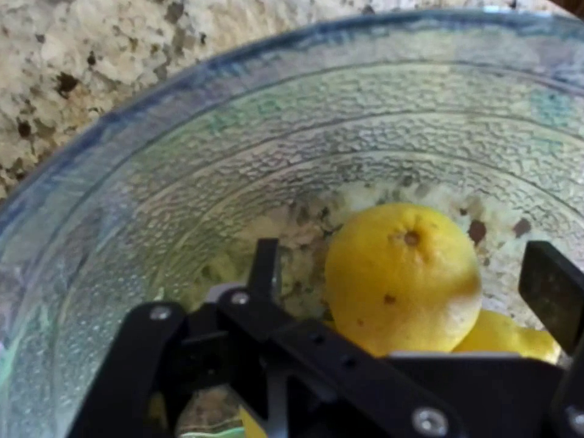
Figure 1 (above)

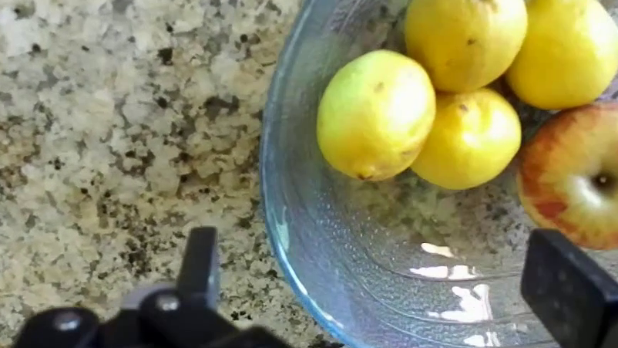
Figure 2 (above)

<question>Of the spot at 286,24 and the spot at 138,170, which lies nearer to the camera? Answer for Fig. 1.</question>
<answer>The spot at 138,170</answer>
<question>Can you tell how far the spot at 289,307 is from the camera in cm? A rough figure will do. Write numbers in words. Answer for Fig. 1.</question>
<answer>Twenty-two centimetres</answer>
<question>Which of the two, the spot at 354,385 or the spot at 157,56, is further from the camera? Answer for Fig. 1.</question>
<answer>The spot at 157,56</answer>
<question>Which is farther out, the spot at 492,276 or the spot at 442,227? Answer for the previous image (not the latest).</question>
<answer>The spot at 492,276</answer>
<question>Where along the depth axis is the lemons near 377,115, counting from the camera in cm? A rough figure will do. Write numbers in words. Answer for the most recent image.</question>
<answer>Twenty-six centimetres</answer>
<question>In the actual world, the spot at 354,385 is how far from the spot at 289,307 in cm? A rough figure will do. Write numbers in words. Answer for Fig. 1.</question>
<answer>Fourteen centimetres</answer>
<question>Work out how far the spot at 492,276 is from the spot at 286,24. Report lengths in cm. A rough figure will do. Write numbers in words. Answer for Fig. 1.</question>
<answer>Fifteen centimetres</answer>
